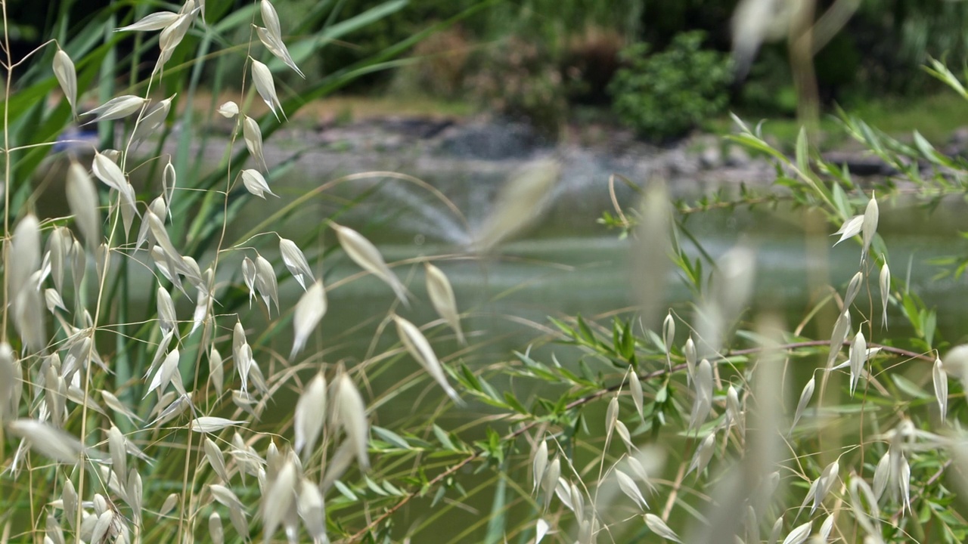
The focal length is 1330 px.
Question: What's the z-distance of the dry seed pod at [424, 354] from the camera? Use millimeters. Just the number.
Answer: 319

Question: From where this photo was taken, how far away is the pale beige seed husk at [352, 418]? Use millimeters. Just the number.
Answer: 304

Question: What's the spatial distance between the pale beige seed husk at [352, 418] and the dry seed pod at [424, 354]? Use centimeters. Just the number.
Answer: 2.6

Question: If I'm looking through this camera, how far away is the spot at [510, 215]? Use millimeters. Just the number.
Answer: 322

